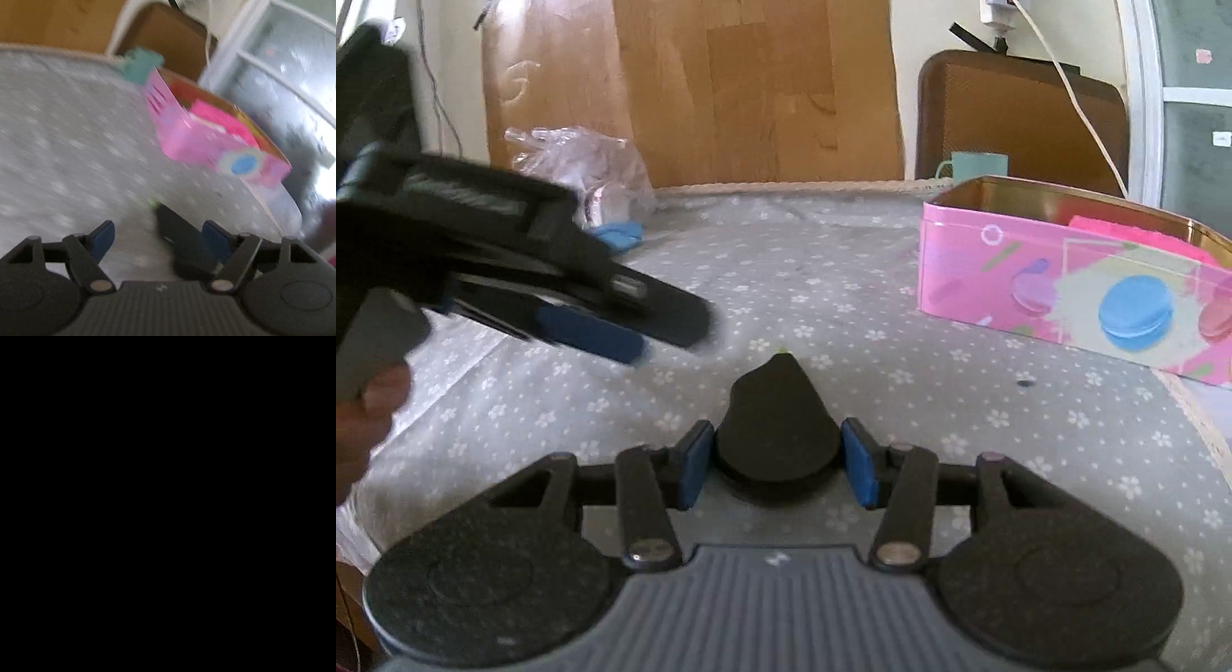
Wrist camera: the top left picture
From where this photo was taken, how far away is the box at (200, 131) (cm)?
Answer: ~25.9 centimeters.
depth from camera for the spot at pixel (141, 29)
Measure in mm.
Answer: ~422 millimeters.
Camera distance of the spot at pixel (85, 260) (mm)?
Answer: ~70 millimeters.
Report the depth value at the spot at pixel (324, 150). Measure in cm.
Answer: ~46.0 centimeters.
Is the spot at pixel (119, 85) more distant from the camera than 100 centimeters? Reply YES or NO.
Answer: NO.
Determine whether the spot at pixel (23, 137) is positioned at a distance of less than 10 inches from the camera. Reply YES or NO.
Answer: YES.
